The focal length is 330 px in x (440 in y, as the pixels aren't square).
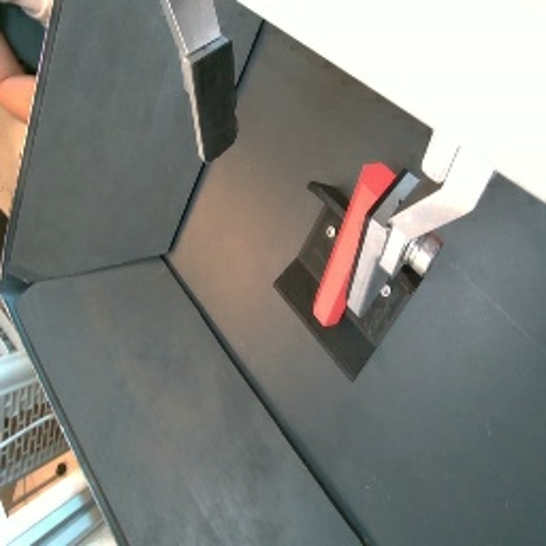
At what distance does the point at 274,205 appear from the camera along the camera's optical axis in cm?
41.9

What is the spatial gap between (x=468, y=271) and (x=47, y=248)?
1.785ft

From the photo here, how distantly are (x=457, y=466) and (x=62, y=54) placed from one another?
558 mm

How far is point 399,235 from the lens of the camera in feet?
0.351

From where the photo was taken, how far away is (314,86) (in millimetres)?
381

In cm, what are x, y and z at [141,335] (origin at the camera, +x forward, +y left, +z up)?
(47.4, 17.9, -6.8)

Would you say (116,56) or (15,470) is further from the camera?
(15,470)

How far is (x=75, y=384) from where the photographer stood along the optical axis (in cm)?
44.8

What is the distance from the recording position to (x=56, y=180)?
44.8cm

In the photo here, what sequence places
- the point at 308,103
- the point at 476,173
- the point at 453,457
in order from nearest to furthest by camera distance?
the point at 476,173, the point at 453,457, the point at 308,103

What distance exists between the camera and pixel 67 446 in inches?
44.57

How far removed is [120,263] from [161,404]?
7.08 inches

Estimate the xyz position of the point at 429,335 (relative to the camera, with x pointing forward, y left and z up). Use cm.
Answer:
(34.1, -16.8, -4.9)

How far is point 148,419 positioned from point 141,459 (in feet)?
0.122

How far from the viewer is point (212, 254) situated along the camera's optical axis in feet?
1.562

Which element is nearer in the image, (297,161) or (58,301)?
(297,161)

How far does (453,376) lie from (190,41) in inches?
13.04

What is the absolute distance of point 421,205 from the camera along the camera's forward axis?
0.328ft

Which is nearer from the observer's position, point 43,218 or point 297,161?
point 297,161

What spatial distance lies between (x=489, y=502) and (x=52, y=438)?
1.227 m

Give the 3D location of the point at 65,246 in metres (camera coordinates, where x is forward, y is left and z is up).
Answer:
(0.488, 0.298, 0.030)

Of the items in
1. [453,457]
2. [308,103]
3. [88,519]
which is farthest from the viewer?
[88,519]

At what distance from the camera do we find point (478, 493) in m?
0.330
